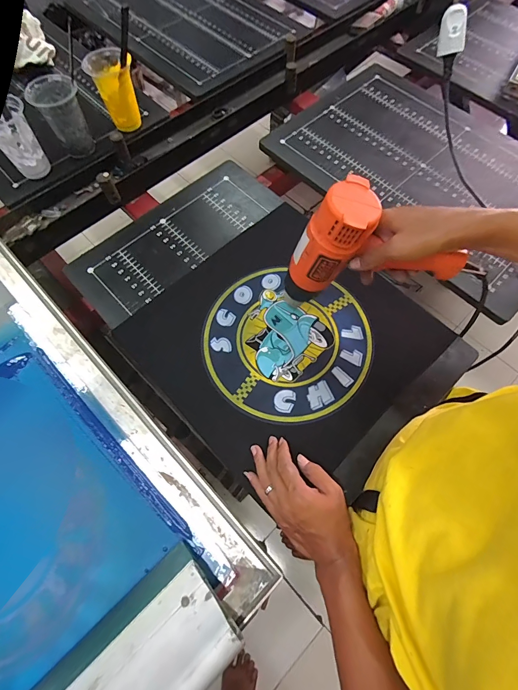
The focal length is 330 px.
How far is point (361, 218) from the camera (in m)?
0.38
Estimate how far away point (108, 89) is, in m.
0.64
